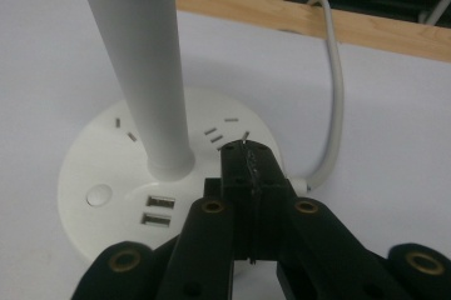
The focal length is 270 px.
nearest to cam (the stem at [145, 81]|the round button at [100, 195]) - The stem.
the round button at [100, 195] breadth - 11mm.
